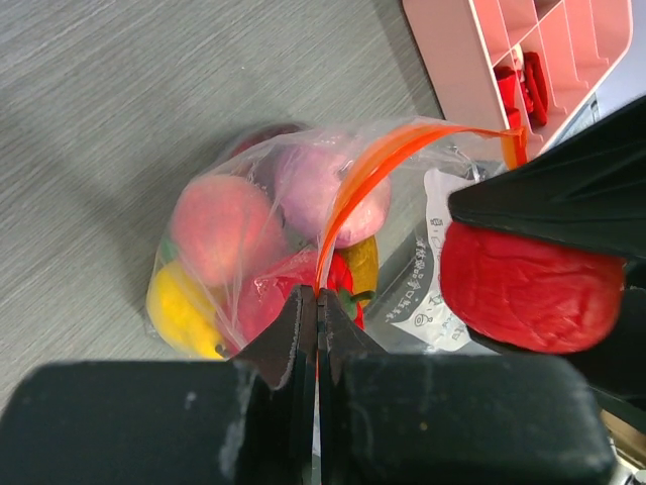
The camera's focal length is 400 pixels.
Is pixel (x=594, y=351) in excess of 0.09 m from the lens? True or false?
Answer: true
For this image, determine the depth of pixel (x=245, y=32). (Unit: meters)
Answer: 0.321
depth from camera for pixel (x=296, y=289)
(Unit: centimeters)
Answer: 13.7
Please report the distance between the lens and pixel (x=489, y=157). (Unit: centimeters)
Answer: 45.2
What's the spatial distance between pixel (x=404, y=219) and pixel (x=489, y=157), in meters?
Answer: 0.119
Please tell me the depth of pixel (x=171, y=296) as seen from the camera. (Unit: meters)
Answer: 0.266
